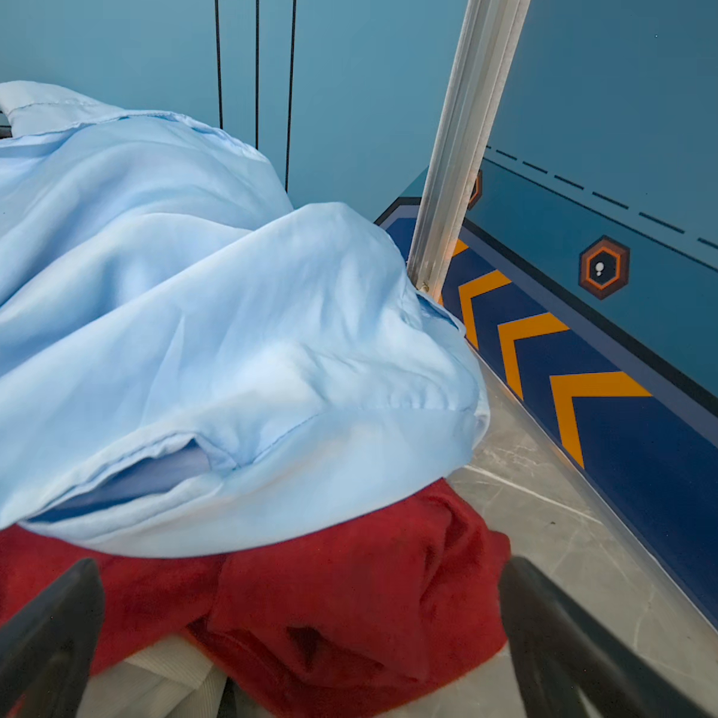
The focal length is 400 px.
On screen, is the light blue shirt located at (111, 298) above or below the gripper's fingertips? above
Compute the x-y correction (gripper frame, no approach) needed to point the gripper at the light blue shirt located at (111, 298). left by 3.0 inches and up by 1.2 inches
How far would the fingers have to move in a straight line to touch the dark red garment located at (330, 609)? 3.1 inches
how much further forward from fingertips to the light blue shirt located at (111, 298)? 3.8 inches
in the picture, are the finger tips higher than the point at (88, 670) yes
